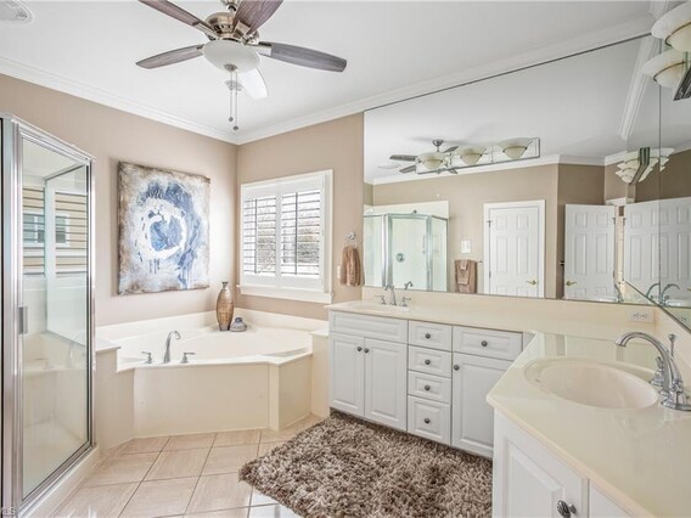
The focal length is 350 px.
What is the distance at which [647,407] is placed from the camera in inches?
38.7

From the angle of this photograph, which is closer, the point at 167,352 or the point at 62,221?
the point at 62,221

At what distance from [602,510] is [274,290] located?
323cm

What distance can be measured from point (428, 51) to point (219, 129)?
2.41m

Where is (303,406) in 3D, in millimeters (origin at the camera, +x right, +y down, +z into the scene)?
(-338, 1199, 2848)

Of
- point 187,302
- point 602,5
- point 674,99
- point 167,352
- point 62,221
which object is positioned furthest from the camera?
point 187,302

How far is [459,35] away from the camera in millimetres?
2118

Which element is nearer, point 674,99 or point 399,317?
point 674,99

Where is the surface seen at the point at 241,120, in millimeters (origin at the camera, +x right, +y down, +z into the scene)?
(-1036, -1381, 3521)

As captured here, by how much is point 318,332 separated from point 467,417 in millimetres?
1358

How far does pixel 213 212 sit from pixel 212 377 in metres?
1.87

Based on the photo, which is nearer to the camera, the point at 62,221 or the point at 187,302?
the point at 62,221

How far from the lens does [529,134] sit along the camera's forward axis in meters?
2.34

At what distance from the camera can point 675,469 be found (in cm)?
71

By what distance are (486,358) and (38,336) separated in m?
2.52

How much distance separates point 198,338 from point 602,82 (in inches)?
148

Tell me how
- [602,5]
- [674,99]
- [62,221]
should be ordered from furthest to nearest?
1. [62,221]
2. [602,5]
3. [674,99]

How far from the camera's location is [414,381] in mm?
2325

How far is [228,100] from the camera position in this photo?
10.1 ft

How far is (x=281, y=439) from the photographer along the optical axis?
2.51 metres

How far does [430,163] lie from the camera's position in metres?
2.73

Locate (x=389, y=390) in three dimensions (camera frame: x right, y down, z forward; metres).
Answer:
(0.31, 0.92, 2.43)

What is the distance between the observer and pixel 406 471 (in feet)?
6.74
